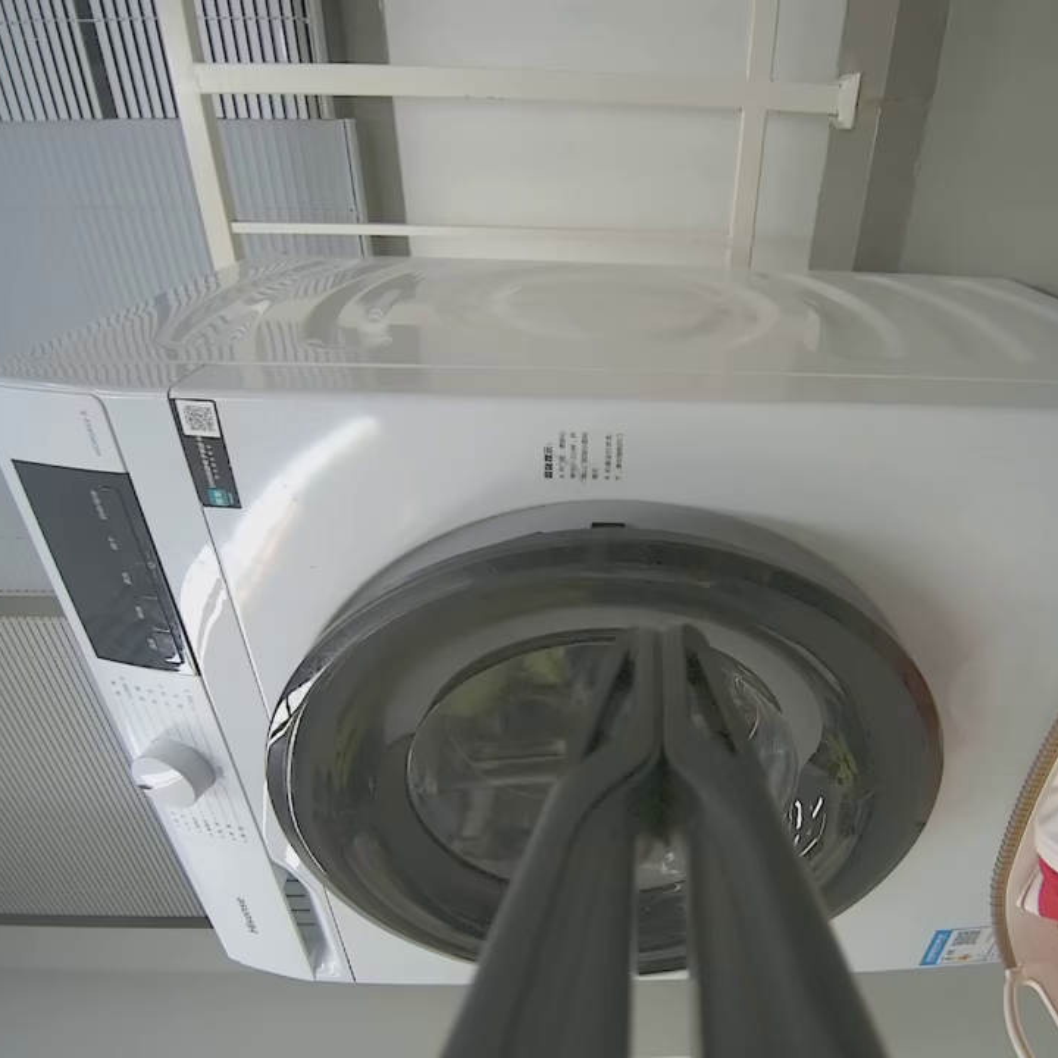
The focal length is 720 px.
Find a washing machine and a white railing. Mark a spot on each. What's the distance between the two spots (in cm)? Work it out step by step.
Washing machine: pixel (387, 472), depth ≈ 39.0 cm
White railing: pixel (747, 93), depth ≈ 92.7 cm
Gap across the image ≈ 59.8 cm
Depth gap = 92.7 - 39.0 = 53.7 cm
Straight-line distance = √(gap across the image² + depth gap²) = √(59.8² + 53.7²) = 80.4 cm
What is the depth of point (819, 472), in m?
0.389
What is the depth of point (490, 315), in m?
0.504
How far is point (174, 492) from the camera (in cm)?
40.8
